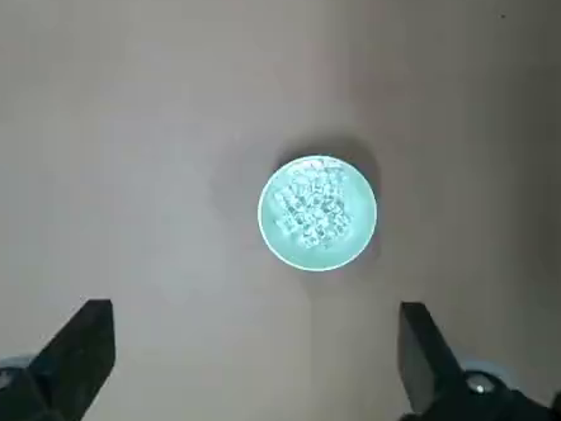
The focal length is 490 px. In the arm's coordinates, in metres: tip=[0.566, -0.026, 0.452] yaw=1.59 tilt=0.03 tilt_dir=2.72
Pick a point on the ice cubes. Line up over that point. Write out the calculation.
Ice cubes: at (312, 202)
Spot straight below the gripper: (280, 154)
Offset right in the picture ~ 0.039 m
Offset up in the picture ~ -0.057 m
Picture right, in the arm's axes = (cos(yaw), sin(yaw)) = (cos(1.59), sin(1.59)) = (-0.019, 1.000)
Picture up, in the arm's axes = (-sin(yaw), cos(yaw)) = (-1.000, -0.019)
Move = offset right * picture right + offset up * picture up = 0.039 * (-0.019, 1.000) + (-0.057) * (-1.000, -0.019) = (0.056, 0.040) m
Goal = tip + move = (0.566, -0.026) + (0.056, 0.040) = (0.622, 0.014) m
Length of the move = sqrt(0.056**2 + 0.040**2) = 0.069 m
Lined up before moving (within 0.02 m)? 0.069 >= 0.02, so no
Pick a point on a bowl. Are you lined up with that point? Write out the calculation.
Bowl: at (317, 235)
Spot straight below the gripper: (280, 154)
Offset right in the picture ~ 0.045 m
Offset up in the picture ~ -0.098 m
Picture right, in the arm's axes = (cos(yaw), sin(yaw)) = (cos(1.59), sin(1.59)) = (-0.019, 1.000)
Picture up, in the arm's axes = (-sin(yaw), cos(yaw)) = (-1.000, -0.019)
Move = offset right * picture right + offset up * picture up = 0.045 * (-0.019, 1.000) + (-0.098) * (-1.000, -0.019) = (0.097, 0.047) m
Goal = tip + move = (0.566, -0.026) + (0.097, 0.047) = (0.663, 0.021) m
Length of the move = sqrt(0.097**2 + 0.047**2) = 0.108 m
Lined up (within 0.02 m)? 0.108 >= 0.02, so no
